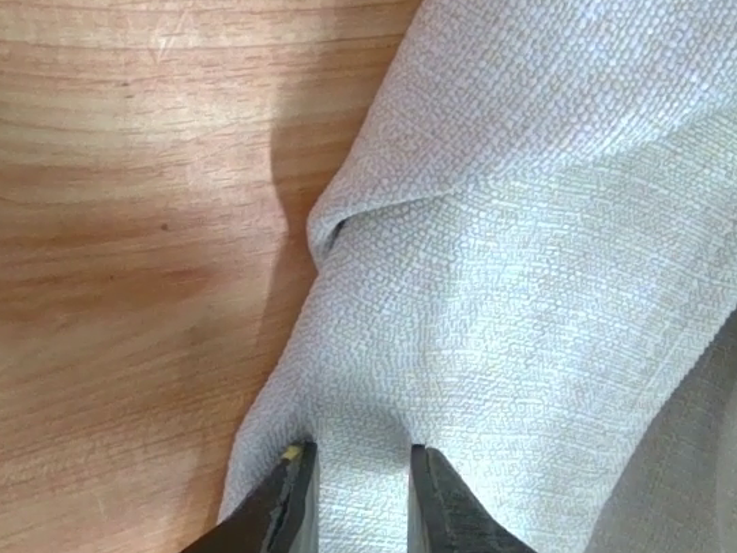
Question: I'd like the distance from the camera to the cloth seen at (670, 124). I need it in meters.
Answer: Looks like 0.132 meters.

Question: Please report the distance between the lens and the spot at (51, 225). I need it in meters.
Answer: Depth: 0.118 meters.

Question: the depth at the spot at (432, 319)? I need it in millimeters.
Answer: It's roughly 143 millimeters from the lens.

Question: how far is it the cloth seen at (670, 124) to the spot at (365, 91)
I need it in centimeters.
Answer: I'd say 4.5 centimeters.

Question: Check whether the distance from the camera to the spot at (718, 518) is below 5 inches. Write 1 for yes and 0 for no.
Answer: 0

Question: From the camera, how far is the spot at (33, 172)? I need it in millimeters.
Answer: Maybe 114 millimeters.

